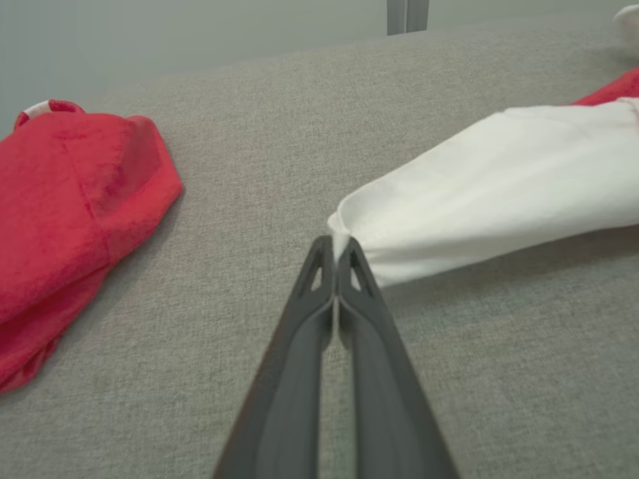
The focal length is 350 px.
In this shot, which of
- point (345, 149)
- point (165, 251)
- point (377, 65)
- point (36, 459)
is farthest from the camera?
point (377, 65)

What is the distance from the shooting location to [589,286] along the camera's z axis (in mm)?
140

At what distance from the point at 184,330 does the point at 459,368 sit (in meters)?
0.116

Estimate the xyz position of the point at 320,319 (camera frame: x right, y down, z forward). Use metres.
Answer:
(0.000, 0.018, 0.077)

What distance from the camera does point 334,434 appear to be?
0.402 ft

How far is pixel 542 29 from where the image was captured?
0.979 ft

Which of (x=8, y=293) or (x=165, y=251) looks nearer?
(x=8, y=293)

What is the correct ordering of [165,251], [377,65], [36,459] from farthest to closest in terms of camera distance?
1. [377,65]
2. [165,251]
3. [36,459]

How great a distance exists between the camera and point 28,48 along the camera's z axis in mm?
581

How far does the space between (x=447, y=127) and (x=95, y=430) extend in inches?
9.34

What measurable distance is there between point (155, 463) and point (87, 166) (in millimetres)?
134

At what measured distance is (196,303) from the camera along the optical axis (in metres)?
0.161

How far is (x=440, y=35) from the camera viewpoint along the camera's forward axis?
1.048ft

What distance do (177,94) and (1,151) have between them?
0.181 m

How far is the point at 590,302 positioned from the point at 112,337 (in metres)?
0.207

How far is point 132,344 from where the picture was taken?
0.506 ft

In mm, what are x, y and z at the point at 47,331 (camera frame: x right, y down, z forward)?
(-118, 40, 148)

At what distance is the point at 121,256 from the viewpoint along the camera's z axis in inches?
6.52

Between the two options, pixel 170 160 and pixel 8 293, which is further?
pixel 170 160

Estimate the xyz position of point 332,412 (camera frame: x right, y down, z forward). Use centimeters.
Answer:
(0.5, 6.2, 12.4)

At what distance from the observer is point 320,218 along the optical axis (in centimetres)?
18.1

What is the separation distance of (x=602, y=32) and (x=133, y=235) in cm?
40.1
